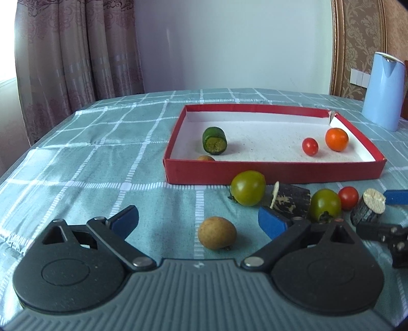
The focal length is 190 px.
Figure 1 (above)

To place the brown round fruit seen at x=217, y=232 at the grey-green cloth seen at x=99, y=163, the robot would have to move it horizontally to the left in the image.
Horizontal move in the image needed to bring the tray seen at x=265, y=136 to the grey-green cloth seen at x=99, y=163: left.
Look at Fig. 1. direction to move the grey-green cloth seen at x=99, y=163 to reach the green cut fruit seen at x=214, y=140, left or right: right
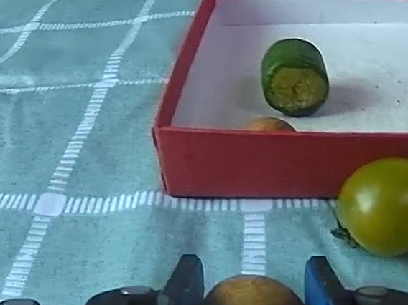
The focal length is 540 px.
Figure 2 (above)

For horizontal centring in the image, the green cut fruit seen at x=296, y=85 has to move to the left.
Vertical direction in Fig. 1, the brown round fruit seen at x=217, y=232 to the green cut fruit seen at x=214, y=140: up.
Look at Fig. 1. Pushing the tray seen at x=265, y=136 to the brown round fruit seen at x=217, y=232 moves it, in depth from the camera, closer
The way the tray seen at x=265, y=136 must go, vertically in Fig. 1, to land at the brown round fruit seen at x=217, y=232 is down.
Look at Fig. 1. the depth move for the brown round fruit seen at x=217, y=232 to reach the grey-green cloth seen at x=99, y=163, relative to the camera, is farther
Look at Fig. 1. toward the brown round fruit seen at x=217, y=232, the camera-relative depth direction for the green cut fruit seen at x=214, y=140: closer
